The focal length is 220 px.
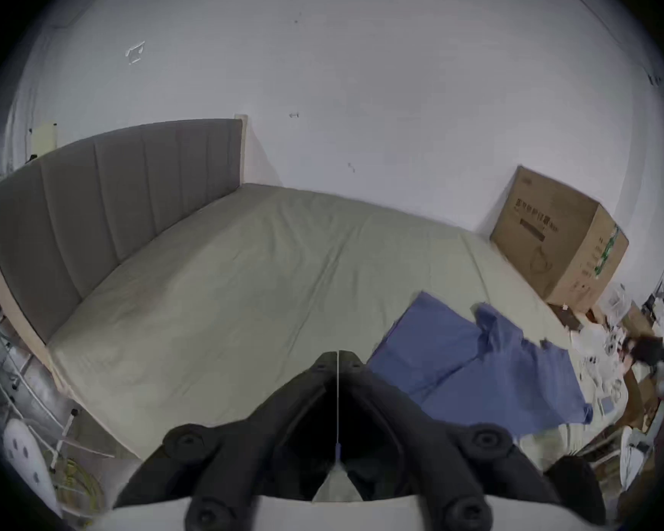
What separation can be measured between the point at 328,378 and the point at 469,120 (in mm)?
1247

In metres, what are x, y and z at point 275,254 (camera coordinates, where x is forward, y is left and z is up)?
(0.569, 0.152, 0.030)

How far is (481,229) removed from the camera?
1.096 metres

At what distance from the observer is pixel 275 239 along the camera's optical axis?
2.067ft

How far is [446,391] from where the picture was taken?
1.003 ft

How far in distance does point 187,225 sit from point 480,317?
94.5 centimetres

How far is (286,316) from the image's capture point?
0.404 meters

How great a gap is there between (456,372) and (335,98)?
1.136 metres

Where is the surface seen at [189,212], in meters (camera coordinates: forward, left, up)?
(0.703, 0.546, 0.202)

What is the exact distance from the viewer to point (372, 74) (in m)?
0.741

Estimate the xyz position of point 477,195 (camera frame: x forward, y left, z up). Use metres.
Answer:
(0.990, -0.810, 0.391)

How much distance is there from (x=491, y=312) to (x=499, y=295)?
7.49 inches

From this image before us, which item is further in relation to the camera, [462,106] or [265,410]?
[462,106]

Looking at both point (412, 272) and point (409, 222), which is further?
point (409, 222)

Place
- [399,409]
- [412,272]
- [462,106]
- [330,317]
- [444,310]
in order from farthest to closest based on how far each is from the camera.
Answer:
[462,106], [412,272], [444,310], [330,317], [399,409]

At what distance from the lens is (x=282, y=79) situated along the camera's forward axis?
0.790 m

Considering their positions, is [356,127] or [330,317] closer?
[330,317]

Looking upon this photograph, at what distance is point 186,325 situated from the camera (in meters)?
0.337

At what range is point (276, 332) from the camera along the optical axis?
370 mm

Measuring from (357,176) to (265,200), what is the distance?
475 millimetres

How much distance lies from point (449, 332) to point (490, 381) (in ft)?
0.480

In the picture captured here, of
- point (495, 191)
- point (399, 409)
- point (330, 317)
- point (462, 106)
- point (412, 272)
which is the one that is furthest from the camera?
point (495, 191)

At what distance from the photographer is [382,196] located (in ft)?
3.550
